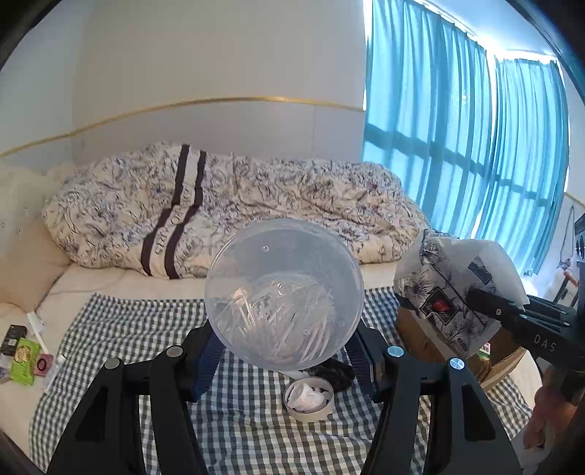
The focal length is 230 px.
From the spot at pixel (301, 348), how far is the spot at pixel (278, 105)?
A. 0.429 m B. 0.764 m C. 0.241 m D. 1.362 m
D.
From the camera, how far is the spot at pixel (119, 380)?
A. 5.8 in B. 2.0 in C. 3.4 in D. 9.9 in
B.
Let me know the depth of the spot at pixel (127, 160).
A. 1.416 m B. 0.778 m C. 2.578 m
B.
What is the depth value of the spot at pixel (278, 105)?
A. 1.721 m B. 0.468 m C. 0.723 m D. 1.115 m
D.
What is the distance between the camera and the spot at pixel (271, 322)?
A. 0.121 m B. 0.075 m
B.
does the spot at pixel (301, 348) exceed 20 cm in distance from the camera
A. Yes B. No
B.
